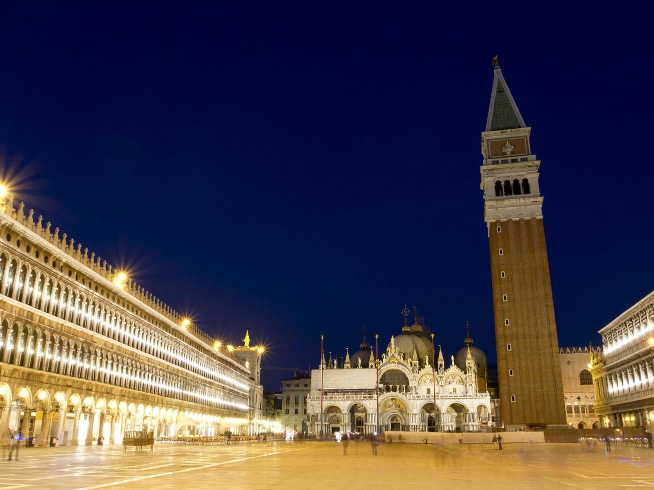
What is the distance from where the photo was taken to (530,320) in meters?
80.1

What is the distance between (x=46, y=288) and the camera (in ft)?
140

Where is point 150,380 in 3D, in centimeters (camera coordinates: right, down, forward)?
(-1958, 1500, 6411)

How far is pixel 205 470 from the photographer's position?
22.3 metres

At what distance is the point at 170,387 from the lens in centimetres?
7106

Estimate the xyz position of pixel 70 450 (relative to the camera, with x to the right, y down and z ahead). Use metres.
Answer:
(-17.02, 13.64, 38.32)

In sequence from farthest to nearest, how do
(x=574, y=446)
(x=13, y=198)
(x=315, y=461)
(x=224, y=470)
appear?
(x=574, y=446), (x=13, y=198), (x=315, y=461), (x=224, y=470)

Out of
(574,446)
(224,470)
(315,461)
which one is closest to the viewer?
(224,470)

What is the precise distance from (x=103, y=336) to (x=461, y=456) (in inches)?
1275

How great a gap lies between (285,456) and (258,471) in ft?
45.2

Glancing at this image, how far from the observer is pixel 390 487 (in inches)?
667

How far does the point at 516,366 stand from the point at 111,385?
52237 millimetres

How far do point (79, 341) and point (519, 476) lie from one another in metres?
37.9

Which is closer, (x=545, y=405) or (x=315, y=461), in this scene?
(x=315, y=461)

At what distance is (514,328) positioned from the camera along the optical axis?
8029 centimetres

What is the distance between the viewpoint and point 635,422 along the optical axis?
72.4 metres

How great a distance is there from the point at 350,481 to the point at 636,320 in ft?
207

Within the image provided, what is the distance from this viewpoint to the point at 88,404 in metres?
48.6

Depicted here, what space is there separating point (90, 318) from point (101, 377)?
5.56 m

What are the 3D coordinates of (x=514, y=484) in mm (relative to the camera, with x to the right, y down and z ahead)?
(5717, 7317, 17870)

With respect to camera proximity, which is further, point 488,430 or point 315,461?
point 488,430

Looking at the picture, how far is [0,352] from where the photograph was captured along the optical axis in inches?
1428

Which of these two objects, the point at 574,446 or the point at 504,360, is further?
the point at 504,360
